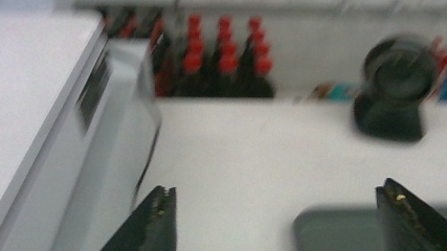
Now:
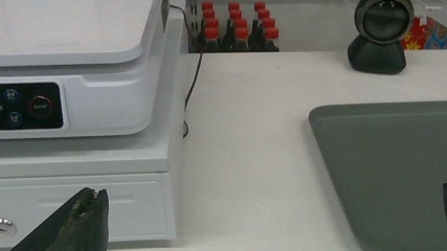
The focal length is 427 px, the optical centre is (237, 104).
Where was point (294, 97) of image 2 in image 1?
[279, 180]
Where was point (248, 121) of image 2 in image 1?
[215, 222]
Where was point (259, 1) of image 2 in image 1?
[255, 14]
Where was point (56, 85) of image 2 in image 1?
out of view
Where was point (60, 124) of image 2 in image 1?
out of view
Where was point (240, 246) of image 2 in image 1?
out of view
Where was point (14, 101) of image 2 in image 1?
out of view
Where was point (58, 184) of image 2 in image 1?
out of view
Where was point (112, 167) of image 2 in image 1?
out of view
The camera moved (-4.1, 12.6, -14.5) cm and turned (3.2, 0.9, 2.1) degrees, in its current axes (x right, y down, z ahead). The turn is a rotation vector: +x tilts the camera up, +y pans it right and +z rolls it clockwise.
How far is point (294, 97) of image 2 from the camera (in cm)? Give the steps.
Same point in image 1: (279, 180)
Lens distortion: small
With the camera's turn undone = (279, 180) rotated by (-3.2, -0.9, -2.1) degrees = (276, 203)
Parallax in y = 203 - 97 = 106 px
Pixels from centre = 203 - 104 = 99 px
Depth = (focal length × move down - pixels from centre × move ahead) / parallax = (427 × 12.6 - 99 × (-14.5)) / 106 = (5380.2 - (-1435.5)) / 106 = 6815.7 / 106 = 64.3 cm
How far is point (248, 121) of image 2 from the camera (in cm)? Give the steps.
Same point in image 1: (215, 222)
Lens distortion: small
With the camera's turn undone = (215, 222) rotated by (-3.2, -0.9, -2.1) degrees = (213, 249)
Parallax in y = 249 - 121 = 128 px
Pixels from centre = 249 - 104 = 145 px
Depth = (focal length × move down - pixels from centre × move ahead) / parallax = (427 × 12.6 - 145 × (-14.5)) / 128 = (5380.2 - (-2102.5)) / 128 = 7482.7 / 128 = 58.5 cm
